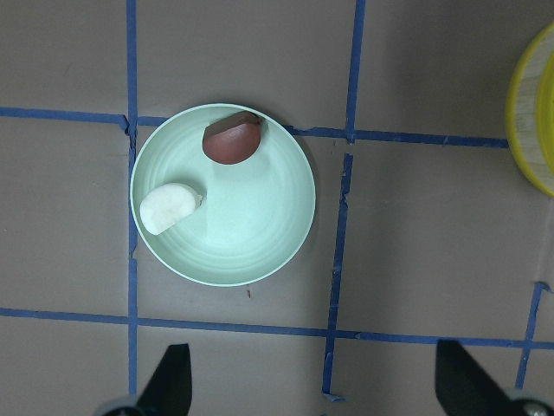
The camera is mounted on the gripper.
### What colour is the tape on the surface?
The tape is blue.

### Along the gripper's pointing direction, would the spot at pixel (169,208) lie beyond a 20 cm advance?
Yes

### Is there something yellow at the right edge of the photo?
Yes, a round yellow object is partly in view at the right edge.

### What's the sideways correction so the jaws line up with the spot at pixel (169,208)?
12.8 cm left

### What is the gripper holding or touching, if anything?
The gripper isn't holding or touching anything.

